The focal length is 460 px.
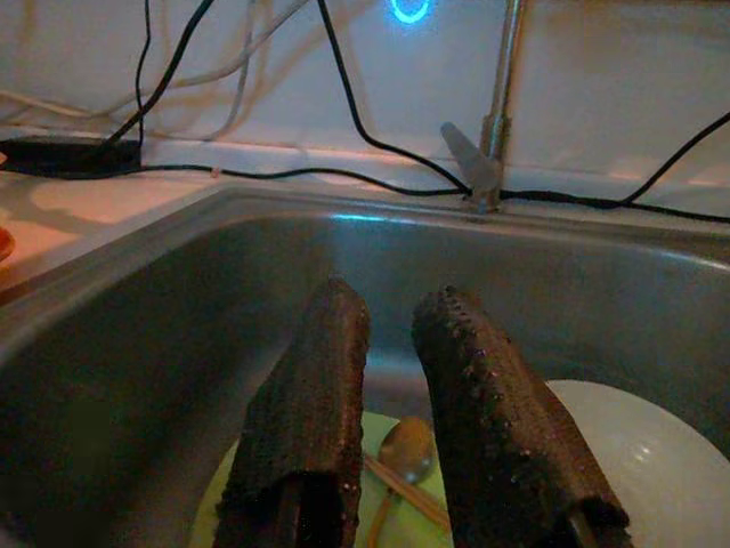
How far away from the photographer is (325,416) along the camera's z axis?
0.061 metres

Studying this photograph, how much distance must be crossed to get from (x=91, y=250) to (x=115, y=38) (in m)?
0.306

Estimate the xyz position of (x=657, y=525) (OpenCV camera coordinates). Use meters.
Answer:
(0.188, 0.165, 0.290)

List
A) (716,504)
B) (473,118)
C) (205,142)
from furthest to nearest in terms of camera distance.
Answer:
(205,142) > (473,118) > (716,504)

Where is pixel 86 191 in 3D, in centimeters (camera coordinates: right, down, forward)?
(-27.3, -7.6, 44.3)

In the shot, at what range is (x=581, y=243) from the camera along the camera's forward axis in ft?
1.313

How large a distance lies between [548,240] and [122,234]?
0.353m

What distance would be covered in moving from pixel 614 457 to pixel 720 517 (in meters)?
0.065

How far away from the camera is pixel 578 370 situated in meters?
0.431

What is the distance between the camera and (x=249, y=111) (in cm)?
50.5

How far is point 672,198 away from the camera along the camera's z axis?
0.461 metres

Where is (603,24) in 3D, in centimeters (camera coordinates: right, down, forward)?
(22.3, -22.7, 41.9)

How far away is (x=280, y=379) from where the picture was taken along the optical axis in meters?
0.068

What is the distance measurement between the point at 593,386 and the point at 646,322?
0.238 ft

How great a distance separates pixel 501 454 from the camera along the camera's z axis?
0.061m

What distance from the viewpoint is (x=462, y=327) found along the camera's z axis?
82 millimetres

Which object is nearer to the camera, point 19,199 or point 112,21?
point 19,199

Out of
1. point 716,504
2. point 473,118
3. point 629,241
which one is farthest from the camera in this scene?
point 473,118

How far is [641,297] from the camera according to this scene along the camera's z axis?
393 millimetres

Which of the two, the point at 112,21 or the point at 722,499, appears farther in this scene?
the point at 112,21

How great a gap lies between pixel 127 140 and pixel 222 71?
0.140m

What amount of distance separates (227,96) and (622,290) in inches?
17.50

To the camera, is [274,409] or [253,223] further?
[253,223]
